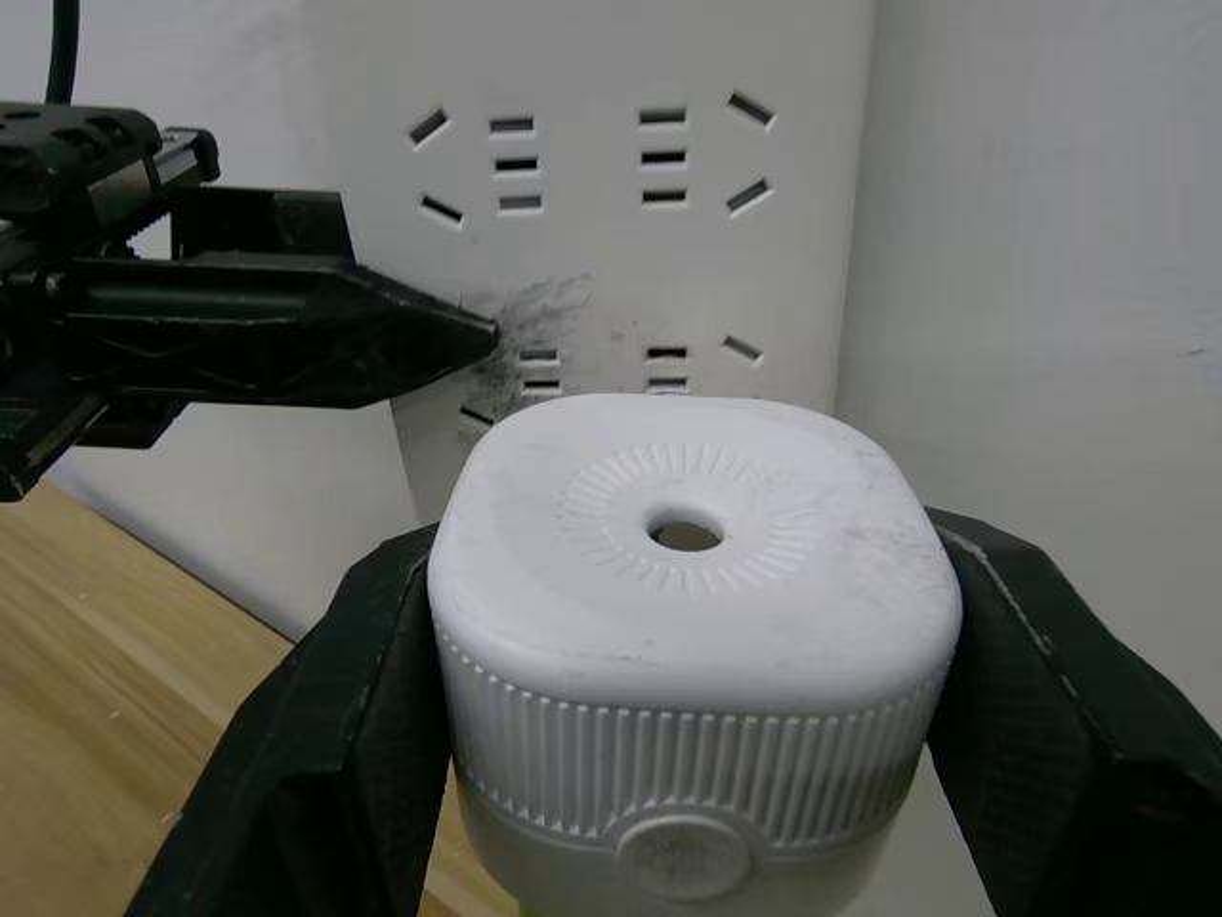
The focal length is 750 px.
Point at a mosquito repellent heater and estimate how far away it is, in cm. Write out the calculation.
Location: (692, 612)
Edges: (438, 648), (955, 648)
Apparent size = 955 - 438 = 517 px
True size ≈ 4.9 cm
Distance from the camera = focal length · true size / apparent size = 750 · 4.9 / 517 = 7.1 cm
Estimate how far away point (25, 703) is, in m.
0.39
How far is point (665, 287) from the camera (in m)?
0.14
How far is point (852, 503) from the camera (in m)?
0.09
